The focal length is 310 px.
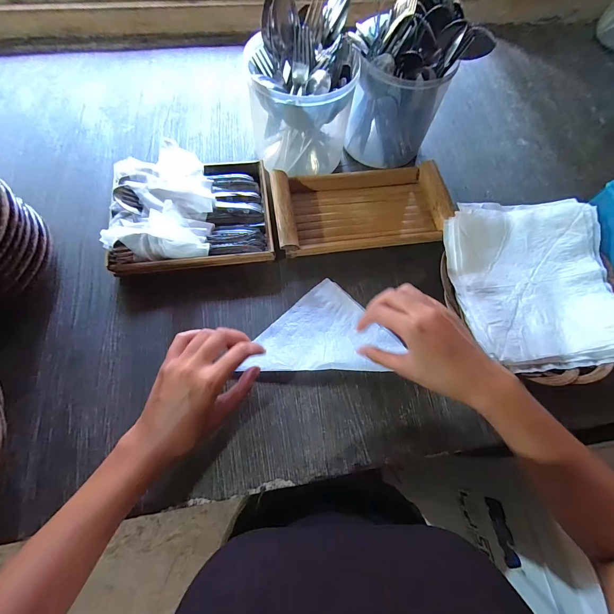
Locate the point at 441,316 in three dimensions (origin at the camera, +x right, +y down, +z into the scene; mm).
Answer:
(128, 9, 296)

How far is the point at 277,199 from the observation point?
0.417 m

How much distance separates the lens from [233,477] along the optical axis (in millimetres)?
323

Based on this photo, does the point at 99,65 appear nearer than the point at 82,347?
No

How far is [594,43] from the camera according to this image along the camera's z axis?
67.8cm

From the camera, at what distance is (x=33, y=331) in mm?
365

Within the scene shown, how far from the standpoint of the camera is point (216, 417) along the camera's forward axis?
0.986ft

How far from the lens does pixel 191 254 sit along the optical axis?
39.3 centimetres

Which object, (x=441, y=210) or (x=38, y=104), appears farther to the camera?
(x=38, y=104)

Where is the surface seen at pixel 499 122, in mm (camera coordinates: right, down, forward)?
(347, -334, 561)

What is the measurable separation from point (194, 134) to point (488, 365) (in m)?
0.540

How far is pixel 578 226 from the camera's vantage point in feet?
1.331

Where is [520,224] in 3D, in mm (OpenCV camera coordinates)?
(288, -111, 419)

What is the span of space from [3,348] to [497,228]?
0.616 metres

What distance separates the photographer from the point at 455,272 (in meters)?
0.396

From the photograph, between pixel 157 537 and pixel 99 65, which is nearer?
pixel 99 65

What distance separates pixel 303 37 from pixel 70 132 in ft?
1.296

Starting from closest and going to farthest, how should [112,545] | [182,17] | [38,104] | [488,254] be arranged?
1. [488,254]
2. [38,104]
3. [182,17]
4. [112,545]

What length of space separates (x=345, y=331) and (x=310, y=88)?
0.303m

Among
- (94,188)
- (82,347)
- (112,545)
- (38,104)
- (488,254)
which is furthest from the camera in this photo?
(112,545)

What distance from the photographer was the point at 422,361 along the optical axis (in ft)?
0.973

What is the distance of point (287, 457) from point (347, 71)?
1.495 feet

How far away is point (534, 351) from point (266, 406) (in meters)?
0.317
